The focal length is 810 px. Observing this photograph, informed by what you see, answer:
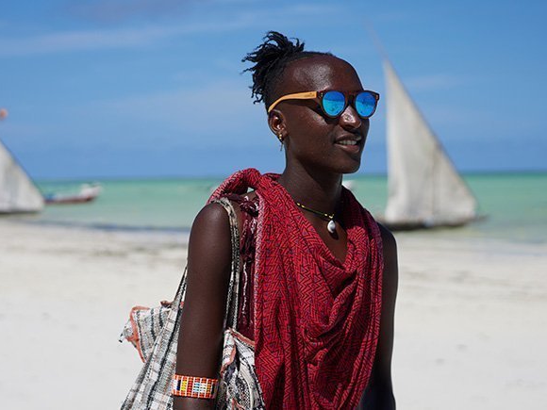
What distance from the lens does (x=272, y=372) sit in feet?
6.10

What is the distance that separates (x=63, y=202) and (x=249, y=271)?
38.1 m

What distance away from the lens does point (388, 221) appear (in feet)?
77.3

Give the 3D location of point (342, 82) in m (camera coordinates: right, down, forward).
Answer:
(0.17, -0.30, 1.98)

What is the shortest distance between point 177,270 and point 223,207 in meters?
10.9

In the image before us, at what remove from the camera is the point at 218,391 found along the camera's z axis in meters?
1.90

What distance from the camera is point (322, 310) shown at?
6.20 ft

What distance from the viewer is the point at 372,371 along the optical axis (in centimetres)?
217

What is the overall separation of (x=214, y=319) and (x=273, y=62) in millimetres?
696

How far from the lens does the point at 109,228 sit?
83.3ft

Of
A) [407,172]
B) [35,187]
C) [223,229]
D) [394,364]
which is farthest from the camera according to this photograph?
[35,187]

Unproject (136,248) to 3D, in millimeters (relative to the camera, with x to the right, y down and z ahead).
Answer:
(-2960, 936, 17505)

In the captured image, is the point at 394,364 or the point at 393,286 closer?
the point at 393,286

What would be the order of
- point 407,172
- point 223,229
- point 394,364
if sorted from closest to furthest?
point 223,229 < point 394,364 < point 407,172

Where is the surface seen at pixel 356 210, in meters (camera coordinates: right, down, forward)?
(0.22, 0.01, 2.14)

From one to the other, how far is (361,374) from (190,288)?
47 centimetres

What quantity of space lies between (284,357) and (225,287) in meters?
0.21

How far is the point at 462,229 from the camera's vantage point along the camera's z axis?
23.3 metres

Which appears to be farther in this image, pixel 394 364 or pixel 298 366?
pixel 394 364

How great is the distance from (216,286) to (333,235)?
355 mm

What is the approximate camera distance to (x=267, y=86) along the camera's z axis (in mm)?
2111

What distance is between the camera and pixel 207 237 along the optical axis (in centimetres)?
187

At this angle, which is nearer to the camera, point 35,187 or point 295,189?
point 295,189
